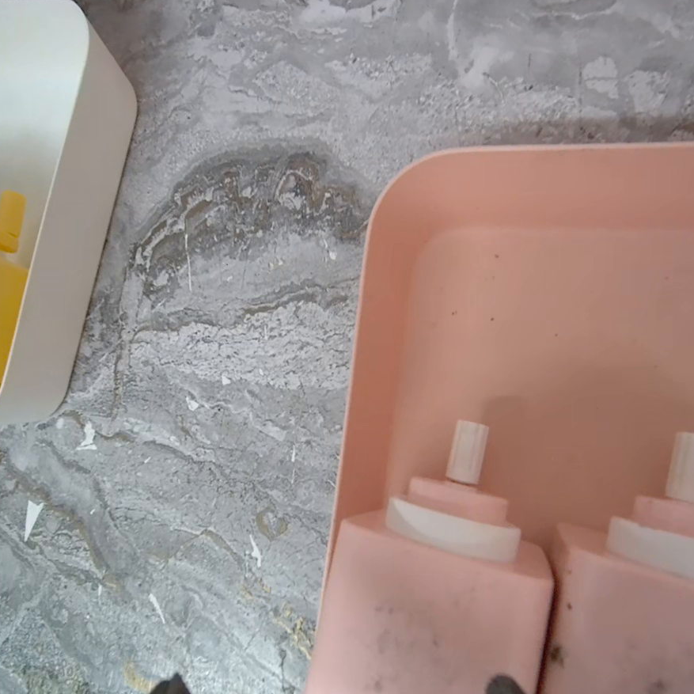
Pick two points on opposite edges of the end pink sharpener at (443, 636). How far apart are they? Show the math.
True size ≈ 5.2 cm
Opposite edges: (320, 613), (541, 655)
Apparent size = √((541 − 320)² + (655 − 613)²) = 225 px
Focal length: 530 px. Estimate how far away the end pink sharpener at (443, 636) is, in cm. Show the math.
Distance from the camera = focal length × true size ÷ apparent size = 530 × 5.2 ÷ 225 = 12.2 cm
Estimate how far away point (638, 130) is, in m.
0.194
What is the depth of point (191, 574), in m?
0.234
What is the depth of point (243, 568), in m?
0.227
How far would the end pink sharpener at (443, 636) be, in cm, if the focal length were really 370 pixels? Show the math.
Distance from the camera = focal length × true size ÷ apparent size = 370 × 5.2 ÷ 225 = 8.6 cm
